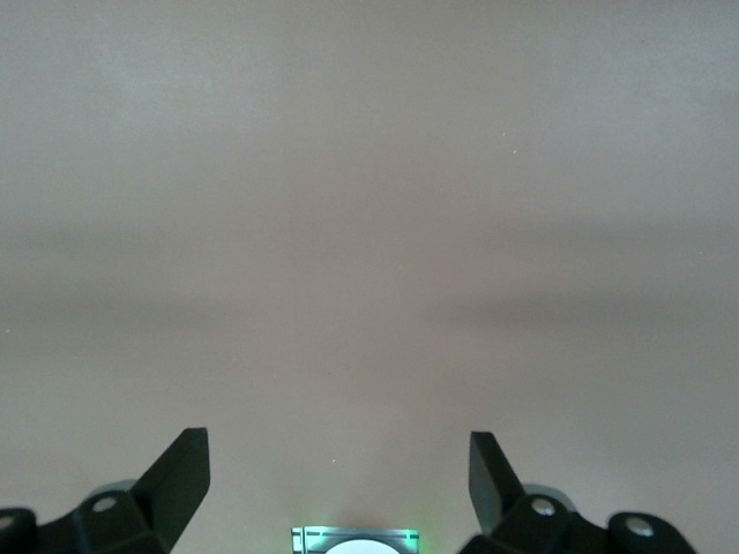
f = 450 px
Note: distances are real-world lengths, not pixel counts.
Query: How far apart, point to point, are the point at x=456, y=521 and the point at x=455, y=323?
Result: About 320 millimeters.
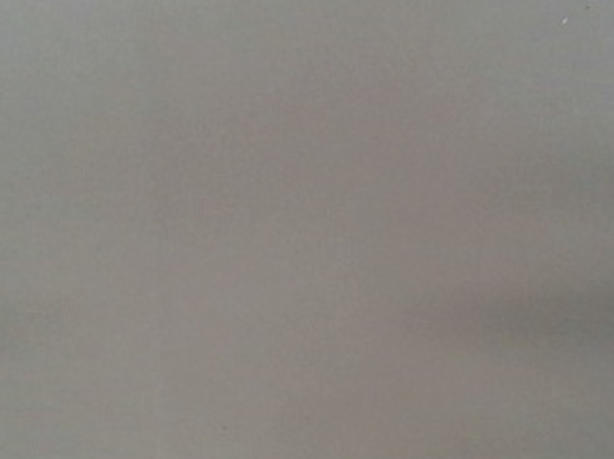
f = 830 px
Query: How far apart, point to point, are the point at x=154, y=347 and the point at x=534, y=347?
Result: About 264 millimeters.
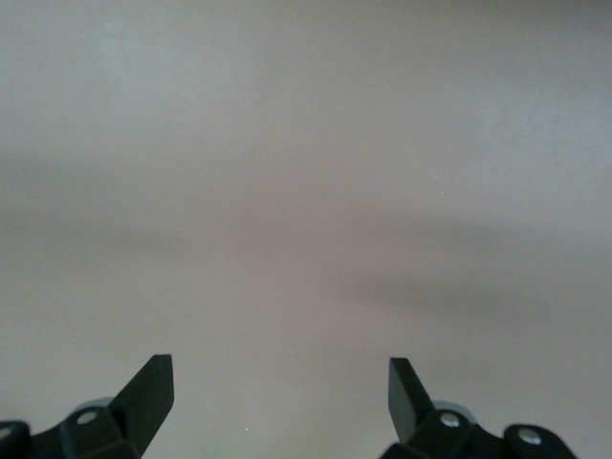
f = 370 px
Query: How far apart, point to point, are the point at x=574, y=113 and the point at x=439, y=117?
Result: About 170 millimeters.
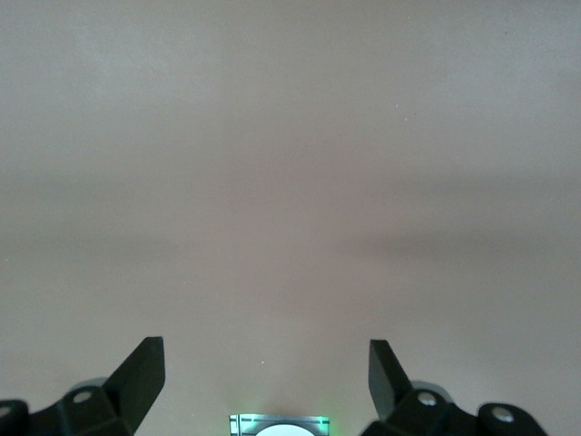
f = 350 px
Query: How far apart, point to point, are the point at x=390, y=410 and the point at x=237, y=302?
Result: About 506 millimeters.
